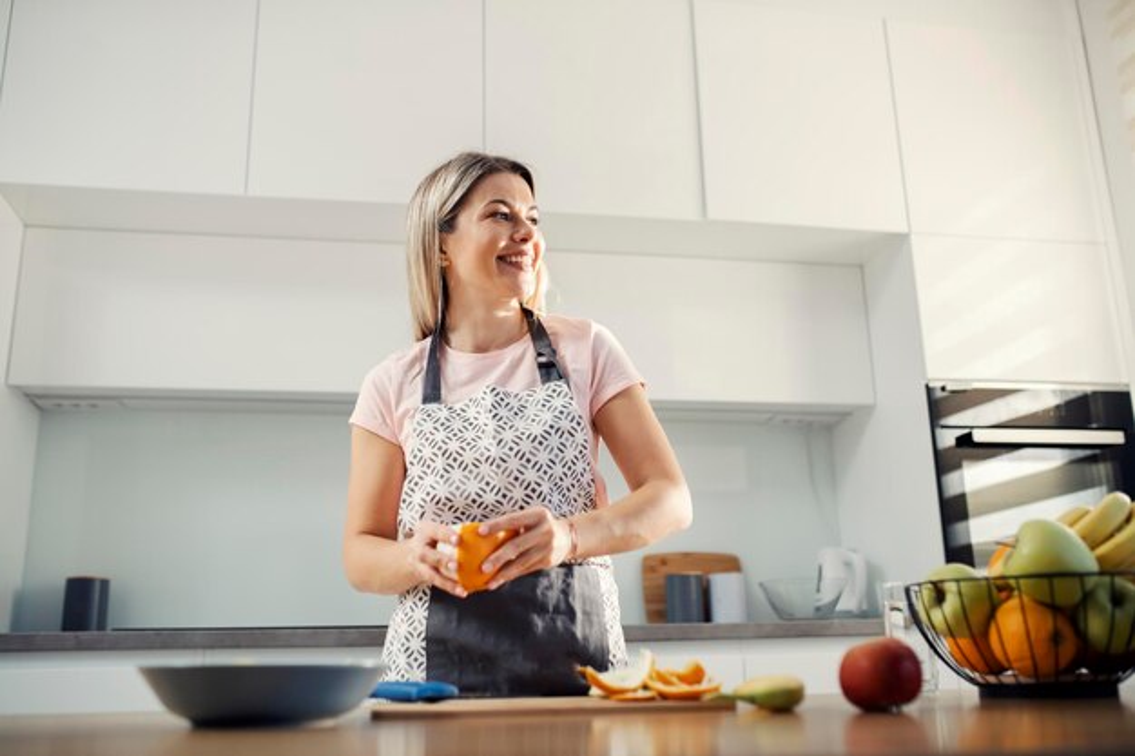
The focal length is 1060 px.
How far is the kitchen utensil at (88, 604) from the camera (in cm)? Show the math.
Edge pixels: (85, 576), (85, 631)
True size ~ 13.4 cm
Size in the image = 631 - 576 = 55 px
Distance from the camera = focal length * true size / size in the image = 1060 * 13.4 / 55 = 258.3 cm
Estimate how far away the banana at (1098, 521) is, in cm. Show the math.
Edge pixels: (1082, 539), (1129, 496)
True size ~ 5.0 cm
Size in the image = sqrt((1129 - 1082)**2 + (539 - 496)**2) = 64 px
Distance from the camera = focal length * true size / size in the image = 1060 * 5.0 / 64 = 82.8 cm
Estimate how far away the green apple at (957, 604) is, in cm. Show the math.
Edge pixels: (918, 603), (996, 603)
True size ~ 6.0 cm
Size in the image = 996 - 918 = 78 px
Distance from the camera = focal length * true size / size in the image = 1060 * 6.0 / 78 = 81.5 cm
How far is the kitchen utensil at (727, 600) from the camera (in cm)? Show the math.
Edge pixels: (727, 572), (727, 623)
True size ~ 13.9 cm
Size in the image = 623 - 572 = 51 px
Distance from the camera = focal length * true size / size in the image = 1060 * 13.9 / 51 = 288.9 cm
